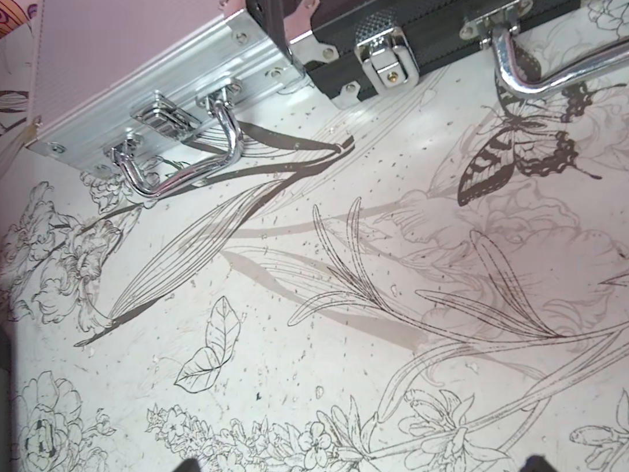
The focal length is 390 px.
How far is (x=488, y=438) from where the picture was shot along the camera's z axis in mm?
171

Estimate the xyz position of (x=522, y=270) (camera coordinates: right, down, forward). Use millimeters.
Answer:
(103, 16, 181)

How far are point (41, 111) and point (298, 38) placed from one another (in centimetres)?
22.4

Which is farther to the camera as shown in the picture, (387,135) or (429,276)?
(387,135)

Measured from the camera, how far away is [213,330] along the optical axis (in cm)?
27.2

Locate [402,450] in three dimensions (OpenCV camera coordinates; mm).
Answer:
(45, 102, 190)

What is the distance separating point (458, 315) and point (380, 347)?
0.046 metres

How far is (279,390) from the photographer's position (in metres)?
0.234

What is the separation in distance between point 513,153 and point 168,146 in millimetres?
260

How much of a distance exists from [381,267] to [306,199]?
69 millimetres

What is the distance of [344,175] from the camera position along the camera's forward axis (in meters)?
0.248

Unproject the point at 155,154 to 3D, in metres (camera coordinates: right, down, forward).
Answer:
(-0.127, -0.061, 0.342)

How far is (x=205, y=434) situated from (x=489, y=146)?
237mm

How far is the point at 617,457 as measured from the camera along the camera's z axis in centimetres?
14.5

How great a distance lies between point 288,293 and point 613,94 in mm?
202

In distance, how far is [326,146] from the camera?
26.1 cm

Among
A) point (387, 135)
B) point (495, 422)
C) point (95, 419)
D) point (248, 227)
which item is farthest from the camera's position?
point (95, 419)

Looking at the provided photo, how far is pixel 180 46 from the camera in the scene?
264mm

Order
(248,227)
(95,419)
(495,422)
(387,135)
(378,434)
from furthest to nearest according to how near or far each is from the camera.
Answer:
1. (95,419)
2. (248,227)
3. (387,135)
4. (378,434)
5. (495,422)

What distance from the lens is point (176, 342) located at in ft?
0.938

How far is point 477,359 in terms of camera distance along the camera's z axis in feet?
0.598

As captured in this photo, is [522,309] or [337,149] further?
[337,149]

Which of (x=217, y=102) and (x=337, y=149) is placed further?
(x=217, y=102)
